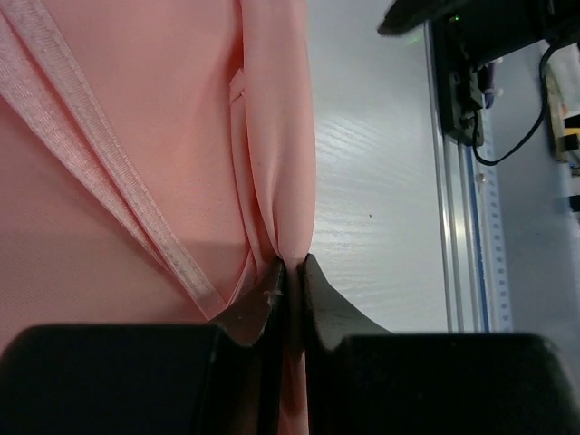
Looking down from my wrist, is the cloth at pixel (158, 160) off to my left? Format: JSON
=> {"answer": true}
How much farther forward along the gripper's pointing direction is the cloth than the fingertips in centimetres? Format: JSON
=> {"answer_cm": 1.3}
